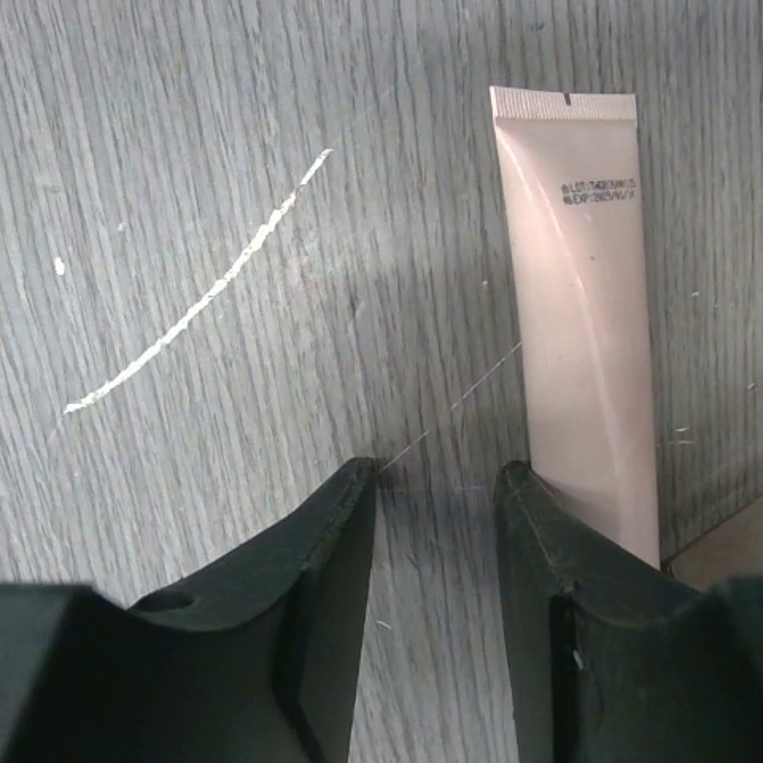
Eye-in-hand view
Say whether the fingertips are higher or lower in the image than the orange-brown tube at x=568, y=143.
lower
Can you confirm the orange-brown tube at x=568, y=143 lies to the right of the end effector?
yes
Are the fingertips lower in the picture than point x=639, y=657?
no
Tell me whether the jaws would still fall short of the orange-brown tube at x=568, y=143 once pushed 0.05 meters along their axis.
no
